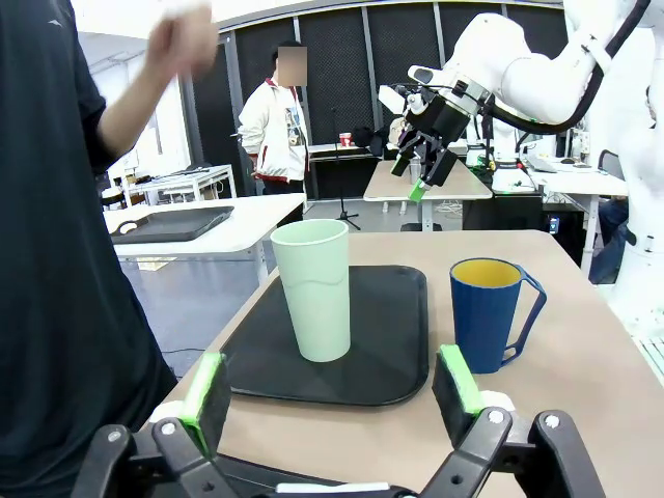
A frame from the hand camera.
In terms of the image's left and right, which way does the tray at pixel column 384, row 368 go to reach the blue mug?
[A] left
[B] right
[B]

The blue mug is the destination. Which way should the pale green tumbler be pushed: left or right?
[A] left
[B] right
[B]

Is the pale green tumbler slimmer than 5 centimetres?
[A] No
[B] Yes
[A]

